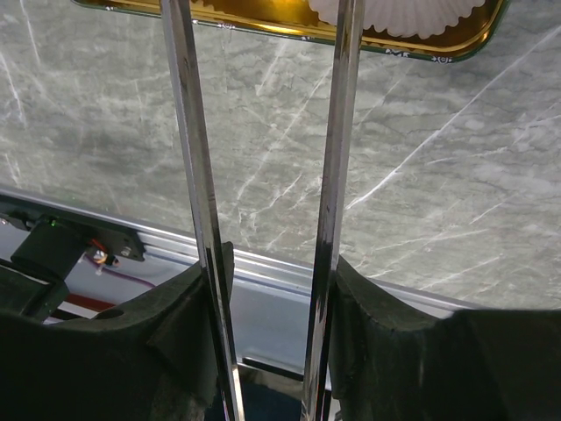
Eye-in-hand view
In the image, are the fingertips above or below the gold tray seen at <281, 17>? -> Below.
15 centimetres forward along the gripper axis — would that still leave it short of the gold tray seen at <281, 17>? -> Nope.
